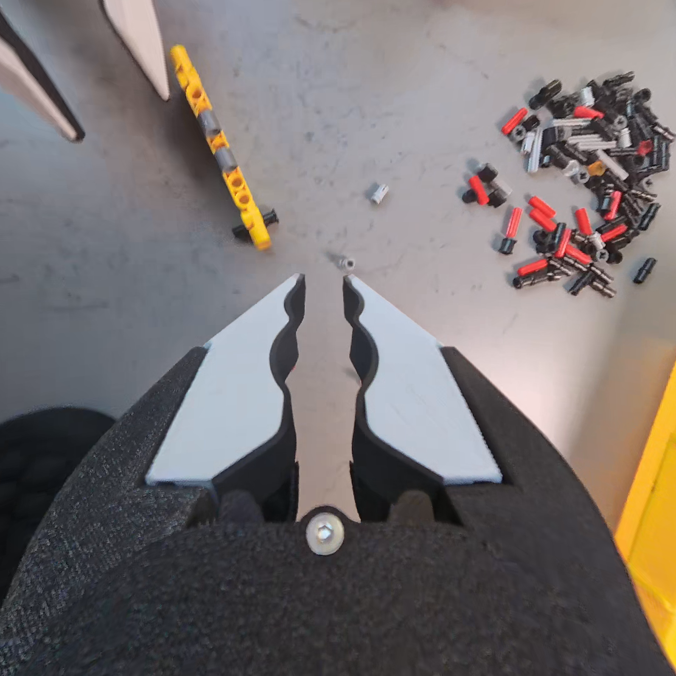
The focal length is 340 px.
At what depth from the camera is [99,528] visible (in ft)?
0.19

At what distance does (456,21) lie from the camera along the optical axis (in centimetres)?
17.1

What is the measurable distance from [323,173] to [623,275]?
0.611ft

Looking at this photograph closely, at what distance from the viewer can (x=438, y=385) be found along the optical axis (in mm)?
85

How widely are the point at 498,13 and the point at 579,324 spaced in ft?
0.58

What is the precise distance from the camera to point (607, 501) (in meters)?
0.22

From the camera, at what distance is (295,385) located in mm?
186

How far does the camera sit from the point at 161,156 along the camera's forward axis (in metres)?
0.16

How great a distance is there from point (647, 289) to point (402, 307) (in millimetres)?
152

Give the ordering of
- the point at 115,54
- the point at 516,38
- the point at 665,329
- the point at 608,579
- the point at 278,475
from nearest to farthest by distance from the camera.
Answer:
the point at 608,579
the point at 278,475
the point at 115,54
the point at 516,38
the point at 665,329

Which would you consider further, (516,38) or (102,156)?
(516,38)

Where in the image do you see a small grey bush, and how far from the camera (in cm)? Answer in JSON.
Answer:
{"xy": [347, 263], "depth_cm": 17.2}

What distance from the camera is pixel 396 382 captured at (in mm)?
85

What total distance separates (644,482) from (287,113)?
28.9cm

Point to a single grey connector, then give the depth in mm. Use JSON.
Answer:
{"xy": [379, 194], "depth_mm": 174}

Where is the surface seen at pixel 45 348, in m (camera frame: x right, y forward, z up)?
(-0.144, 0.165, -0.005)

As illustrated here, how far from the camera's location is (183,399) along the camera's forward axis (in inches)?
3.11

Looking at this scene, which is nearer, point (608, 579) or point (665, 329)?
point (608, 579)

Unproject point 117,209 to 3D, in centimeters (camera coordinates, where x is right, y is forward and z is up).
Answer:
(-10.9, 16.1, 6.4)
